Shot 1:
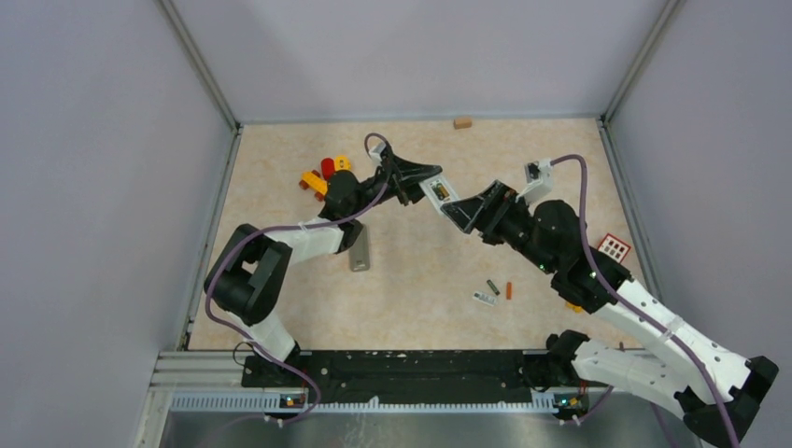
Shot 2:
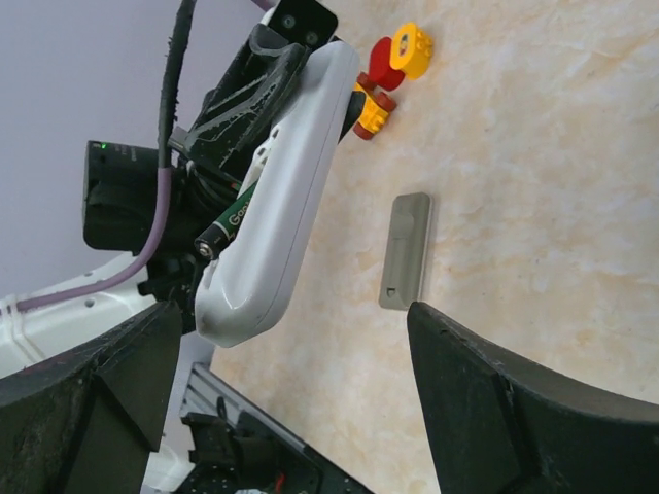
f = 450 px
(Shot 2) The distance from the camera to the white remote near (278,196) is 0.15 metres.
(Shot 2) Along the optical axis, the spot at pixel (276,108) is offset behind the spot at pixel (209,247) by 0.03 metres.
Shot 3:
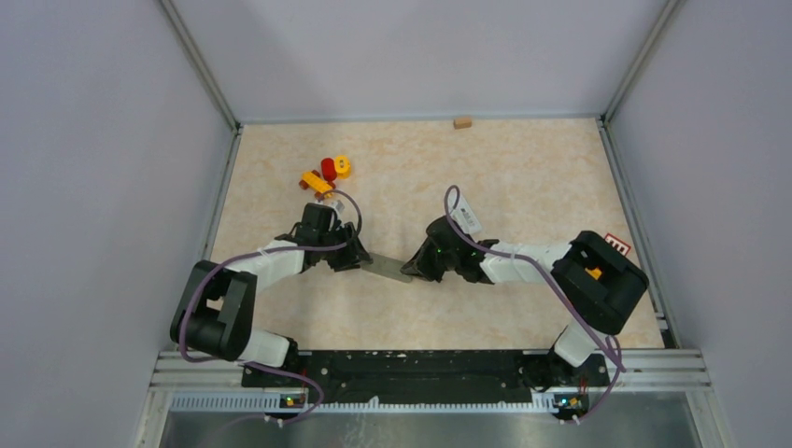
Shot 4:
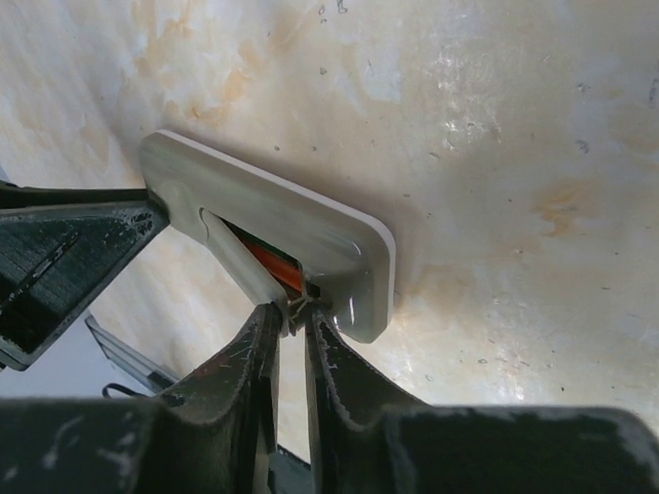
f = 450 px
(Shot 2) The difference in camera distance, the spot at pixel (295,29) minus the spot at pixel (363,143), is -0.33 metres.
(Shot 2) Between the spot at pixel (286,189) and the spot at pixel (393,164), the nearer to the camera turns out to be the spot at pixel (286,189).
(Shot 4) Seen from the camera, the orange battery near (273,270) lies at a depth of 0.16 metres.
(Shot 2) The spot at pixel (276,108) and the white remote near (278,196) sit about 0.05 metres from each other.
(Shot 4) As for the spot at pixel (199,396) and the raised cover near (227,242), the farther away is the raised cover near (227,242).
